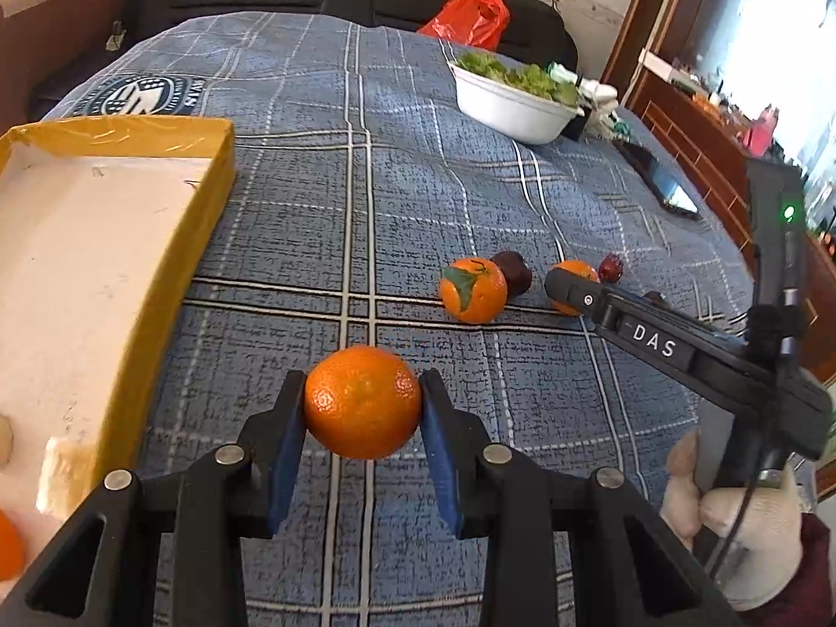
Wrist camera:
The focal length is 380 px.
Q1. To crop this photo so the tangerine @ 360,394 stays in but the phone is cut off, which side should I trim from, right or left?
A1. right

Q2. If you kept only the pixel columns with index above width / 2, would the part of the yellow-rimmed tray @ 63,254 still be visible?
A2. no

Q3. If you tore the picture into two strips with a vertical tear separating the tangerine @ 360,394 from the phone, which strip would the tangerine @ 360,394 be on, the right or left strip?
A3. left

